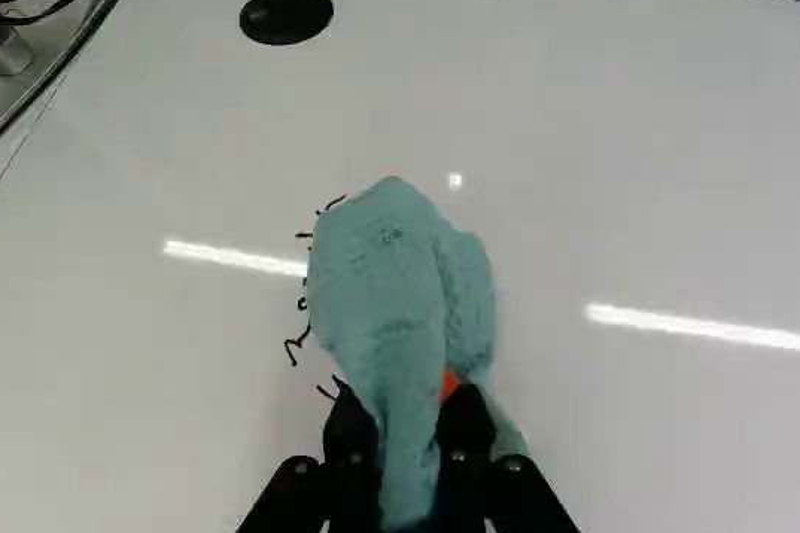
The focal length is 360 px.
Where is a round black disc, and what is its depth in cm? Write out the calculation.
Pixel: (286, 14)
Endpoints: (240, 15), (331, 15)
Size in pixels = 331 - 240 = 91 px
Physical size ≈ 8.4 cm
Depth = focal length × physical size / size in pixels = 360 × 8.4 / 91 = 33.2 cm
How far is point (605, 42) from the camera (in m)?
0.30
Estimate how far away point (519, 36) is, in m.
0.30
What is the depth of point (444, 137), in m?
0.27
